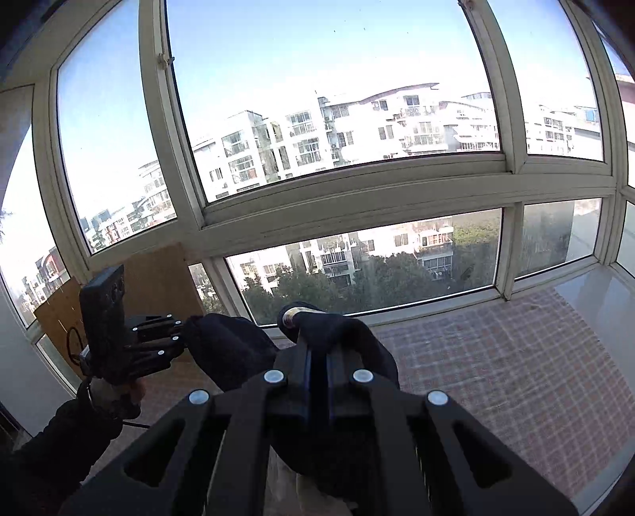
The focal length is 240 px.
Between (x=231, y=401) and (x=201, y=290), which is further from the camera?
(x=201, y=290)

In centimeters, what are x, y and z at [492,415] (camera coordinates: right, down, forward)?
(37.7, 32.6, 35.0)

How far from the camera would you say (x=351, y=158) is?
544mm

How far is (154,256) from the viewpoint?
594mm

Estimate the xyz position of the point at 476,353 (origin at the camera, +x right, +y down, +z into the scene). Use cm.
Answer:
(41.5, 23.2, 51.0)

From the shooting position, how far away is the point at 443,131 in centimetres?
48.4

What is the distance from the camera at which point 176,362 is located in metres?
0.738

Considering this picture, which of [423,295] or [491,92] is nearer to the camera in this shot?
[491,92]

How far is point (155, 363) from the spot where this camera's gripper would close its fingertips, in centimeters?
17.5

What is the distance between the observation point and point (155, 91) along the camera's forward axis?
412 millimetres

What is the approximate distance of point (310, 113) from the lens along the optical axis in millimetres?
503

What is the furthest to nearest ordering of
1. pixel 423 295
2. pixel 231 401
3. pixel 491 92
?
pixel 423 295 > pixel 491 92 > pixel 231 401

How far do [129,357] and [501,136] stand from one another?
2.785 ft

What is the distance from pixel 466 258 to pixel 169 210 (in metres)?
0.879

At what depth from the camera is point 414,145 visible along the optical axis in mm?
512

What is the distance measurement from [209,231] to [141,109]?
442 millimetres

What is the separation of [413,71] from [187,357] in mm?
1102

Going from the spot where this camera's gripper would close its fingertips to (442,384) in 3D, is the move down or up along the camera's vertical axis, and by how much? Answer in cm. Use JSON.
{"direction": "down", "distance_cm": 24.7}

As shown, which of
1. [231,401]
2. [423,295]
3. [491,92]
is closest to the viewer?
[231,401]

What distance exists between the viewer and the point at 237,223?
56.3cm

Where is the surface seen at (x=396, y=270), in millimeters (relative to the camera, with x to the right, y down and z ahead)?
(222, 15, 671)

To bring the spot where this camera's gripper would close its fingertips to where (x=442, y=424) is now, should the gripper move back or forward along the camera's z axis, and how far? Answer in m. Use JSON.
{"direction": "back", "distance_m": 0.077}

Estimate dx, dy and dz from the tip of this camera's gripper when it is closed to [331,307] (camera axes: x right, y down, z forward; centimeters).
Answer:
(3.9, 9.5, 61.8)

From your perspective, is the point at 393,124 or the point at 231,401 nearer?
the point at 231,401

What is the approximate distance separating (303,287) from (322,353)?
2.033 feet

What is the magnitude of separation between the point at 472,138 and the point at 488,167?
0.085m

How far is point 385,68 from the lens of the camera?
0.431 m
